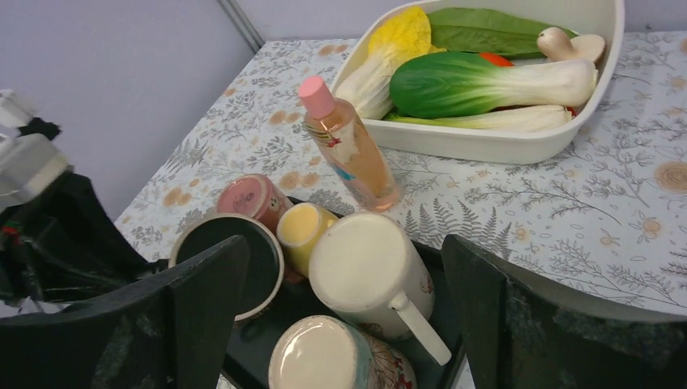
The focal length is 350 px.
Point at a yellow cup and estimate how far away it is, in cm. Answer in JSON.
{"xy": [304, 227], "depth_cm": 38.2}
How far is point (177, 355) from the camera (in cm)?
8.9
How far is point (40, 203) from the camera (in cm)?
24.5
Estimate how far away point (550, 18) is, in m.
0.49
